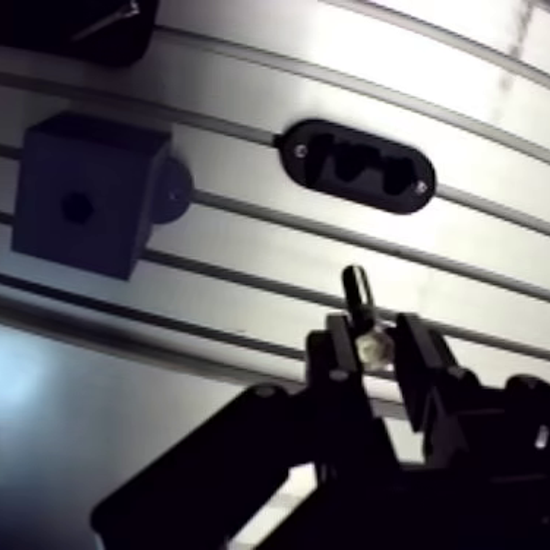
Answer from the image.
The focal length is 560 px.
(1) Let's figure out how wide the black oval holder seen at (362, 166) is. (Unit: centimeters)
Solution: Maybe 4.5 cm.
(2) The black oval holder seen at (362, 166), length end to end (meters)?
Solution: I'd say 0.108 m.
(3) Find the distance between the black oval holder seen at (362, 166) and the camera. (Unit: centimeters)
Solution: The depth is 34.2 cm.
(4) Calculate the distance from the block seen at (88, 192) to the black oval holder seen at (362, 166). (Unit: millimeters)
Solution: 165 mm
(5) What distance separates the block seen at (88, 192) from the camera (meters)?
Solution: It's about 0.292 m away.
